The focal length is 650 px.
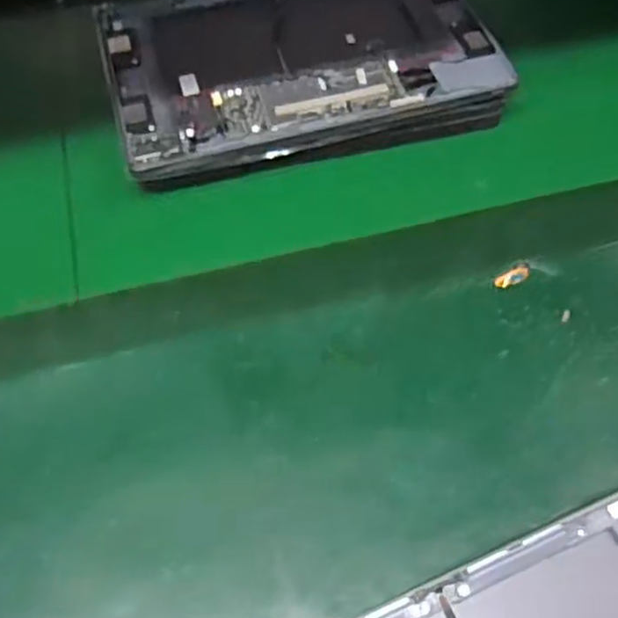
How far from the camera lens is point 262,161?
1.371 ft

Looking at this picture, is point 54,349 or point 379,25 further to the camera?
point 379,25

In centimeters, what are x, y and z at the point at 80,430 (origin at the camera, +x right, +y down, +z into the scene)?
(-11.9, 6.4, 34.1)

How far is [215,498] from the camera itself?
0.319 meters

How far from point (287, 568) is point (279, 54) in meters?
0.339

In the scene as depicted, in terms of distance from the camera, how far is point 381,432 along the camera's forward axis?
331mm

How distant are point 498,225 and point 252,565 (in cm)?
24.3

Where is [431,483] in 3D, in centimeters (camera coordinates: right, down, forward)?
(6.1, 8.7, 31.4)

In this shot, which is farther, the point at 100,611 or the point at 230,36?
the point at 230,36

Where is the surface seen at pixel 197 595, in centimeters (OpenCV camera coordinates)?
(-5.2, 13.4, 29.4)

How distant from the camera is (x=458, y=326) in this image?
0.360 m

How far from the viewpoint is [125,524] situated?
314 millimetres

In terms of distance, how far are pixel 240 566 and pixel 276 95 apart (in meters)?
0.295

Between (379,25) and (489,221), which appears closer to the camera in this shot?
(489,221)

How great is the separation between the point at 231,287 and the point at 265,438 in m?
0.091

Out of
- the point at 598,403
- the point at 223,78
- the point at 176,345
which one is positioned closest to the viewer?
the point at 598,403

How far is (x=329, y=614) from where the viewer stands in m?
0.284

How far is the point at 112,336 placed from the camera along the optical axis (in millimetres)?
367

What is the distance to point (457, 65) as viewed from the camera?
0.446 meters

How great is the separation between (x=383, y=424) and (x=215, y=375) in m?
0.095

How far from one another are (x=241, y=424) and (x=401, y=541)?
102 millimetres

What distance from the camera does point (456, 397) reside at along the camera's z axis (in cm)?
33.8

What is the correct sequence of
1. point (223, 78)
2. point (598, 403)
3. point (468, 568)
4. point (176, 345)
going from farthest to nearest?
point (223, 78), point (176, 345), point (598, 403), point (468, 568)
